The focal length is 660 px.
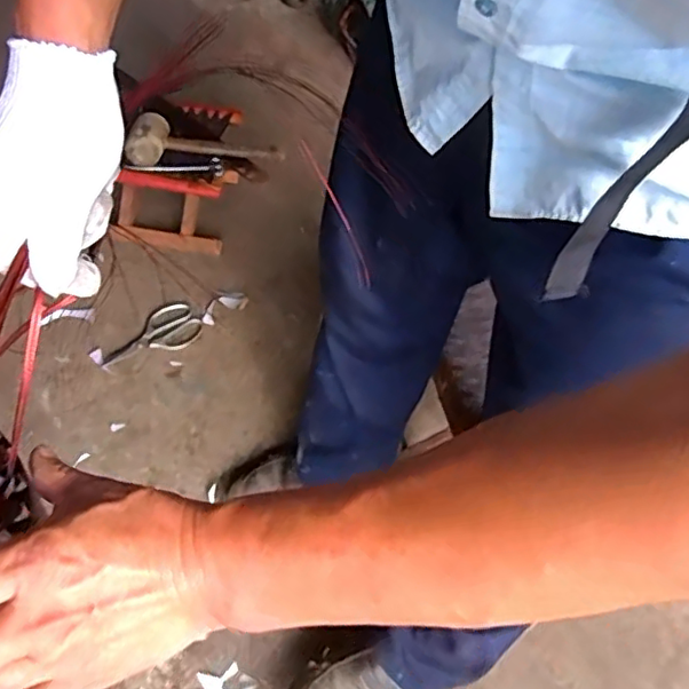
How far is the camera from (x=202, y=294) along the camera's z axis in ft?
4.067

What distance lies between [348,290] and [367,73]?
24.0cm

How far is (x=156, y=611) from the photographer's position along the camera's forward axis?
0.310 metres

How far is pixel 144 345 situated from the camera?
1169 mm

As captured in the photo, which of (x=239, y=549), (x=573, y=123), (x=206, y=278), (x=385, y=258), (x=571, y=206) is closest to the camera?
(x=239, y=549)

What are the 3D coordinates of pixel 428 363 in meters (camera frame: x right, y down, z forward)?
(0.105, 0.023, 0.870)

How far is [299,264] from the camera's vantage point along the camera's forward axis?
4.362 feet

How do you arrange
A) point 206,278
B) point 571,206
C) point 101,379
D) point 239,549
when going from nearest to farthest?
point 239,549 < point 571,206 < point 101,379 < point 206,278

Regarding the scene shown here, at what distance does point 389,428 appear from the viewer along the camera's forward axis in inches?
35.87

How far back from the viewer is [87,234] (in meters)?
0.361

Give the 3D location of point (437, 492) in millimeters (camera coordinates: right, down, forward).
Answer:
(36, 59, 273)

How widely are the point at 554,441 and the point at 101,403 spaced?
0.974 meters

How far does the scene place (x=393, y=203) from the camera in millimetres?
666

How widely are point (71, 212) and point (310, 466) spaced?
728 mm

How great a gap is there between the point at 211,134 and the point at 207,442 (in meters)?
0.588

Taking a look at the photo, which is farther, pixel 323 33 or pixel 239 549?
pixel 323 33

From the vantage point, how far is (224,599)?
0.312 meters

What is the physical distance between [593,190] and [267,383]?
0.797 m

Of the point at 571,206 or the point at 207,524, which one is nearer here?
the point at 207,524

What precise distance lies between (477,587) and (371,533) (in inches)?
1.75

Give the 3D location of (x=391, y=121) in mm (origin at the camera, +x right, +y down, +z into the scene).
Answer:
(44, -214, 636)

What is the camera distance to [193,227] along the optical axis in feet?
4.207
